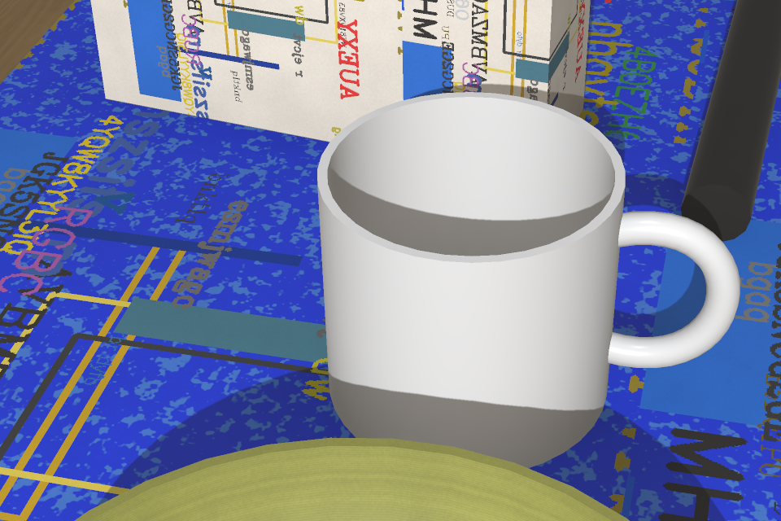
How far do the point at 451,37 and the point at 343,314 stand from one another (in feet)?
0.506

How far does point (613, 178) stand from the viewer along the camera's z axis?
45.0cm

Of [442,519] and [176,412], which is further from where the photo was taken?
[176,412]

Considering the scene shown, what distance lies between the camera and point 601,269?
0.437 metres

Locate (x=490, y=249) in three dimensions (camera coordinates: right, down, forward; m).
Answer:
(0.034, -0.004, 0.516)

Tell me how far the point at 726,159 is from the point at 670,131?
6.6 centimetres

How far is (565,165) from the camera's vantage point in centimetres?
48.0

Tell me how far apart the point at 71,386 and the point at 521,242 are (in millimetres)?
156

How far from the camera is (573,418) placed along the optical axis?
0.462 meters

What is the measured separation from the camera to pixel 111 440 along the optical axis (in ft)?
1.561

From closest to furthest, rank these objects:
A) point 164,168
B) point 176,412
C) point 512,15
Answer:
point 176,412 → point 512,15 → point 164,168

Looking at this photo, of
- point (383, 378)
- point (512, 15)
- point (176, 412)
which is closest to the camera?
point (383, 378)

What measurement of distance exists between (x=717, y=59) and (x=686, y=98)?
37 millimetres

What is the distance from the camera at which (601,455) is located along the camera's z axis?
1.530 ft

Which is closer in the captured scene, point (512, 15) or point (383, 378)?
point (383, 378)

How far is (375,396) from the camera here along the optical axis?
455 millimetres

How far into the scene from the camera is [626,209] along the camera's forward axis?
571mm

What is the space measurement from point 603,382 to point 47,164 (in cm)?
25.2

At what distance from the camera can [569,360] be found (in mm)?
445

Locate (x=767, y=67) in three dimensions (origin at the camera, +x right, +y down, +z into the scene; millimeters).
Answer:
(151, -77, 607)

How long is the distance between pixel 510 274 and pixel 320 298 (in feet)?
0.426

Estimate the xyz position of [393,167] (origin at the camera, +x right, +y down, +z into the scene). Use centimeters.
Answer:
(0.1, -3.0, 48.9)
